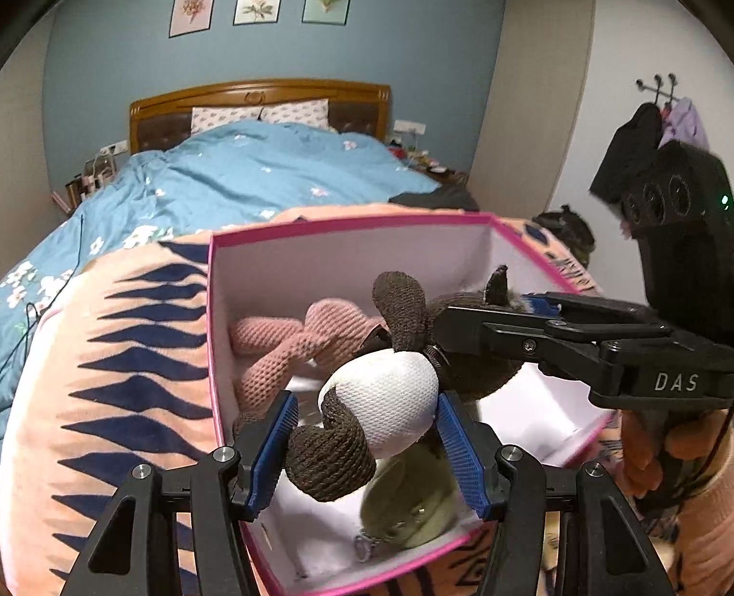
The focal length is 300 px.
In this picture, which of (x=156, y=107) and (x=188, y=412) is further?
(x=156, y=107)

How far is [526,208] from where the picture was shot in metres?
1.766

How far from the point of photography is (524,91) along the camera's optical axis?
4.910 ft

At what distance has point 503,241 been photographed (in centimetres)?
30.8

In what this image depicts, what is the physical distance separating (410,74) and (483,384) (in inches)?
88.30

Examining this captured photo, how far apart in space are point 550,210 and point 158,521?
205.4 cm

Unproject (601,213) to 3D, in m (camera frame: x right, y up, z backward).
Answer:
(1.296, 0.501, -1.229)

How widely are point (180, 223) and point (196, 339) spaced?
492 millimetres

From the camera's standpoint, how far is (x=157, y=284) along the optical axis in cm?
31.2

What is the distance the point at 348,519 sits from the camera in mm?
158

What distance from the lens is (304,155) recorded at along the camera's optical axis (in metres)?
1.220

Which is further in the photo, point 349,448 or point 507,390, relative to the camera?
point 507,390

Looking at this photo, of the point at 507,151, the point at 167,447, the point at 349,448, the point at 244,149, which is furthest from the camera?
the point at 507,151

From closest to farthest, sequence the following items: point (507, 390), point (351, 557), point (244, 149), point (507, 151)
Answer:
point (351, 557), point (507, 390), point (244, 149), point (507, 151)

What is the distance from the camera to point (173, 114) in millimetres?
1306

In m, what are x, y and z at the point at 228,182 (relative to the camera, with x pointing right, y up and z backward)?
(-0.441, 0.377, -0.835)

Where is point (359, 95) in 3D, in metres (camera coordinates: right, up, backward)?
(-0.053, 1.349, -1.650)

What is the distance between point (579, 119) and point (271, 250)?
195.1 cm

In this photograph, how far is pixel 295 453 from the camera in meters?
0.082

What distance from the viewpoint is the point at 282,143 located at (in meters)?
1.241

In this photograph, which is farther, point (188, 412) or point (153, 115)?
point (153, 115)

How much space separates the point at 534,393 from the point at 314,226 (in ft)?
0.862

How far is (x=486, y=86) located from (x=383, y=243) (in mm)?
2404
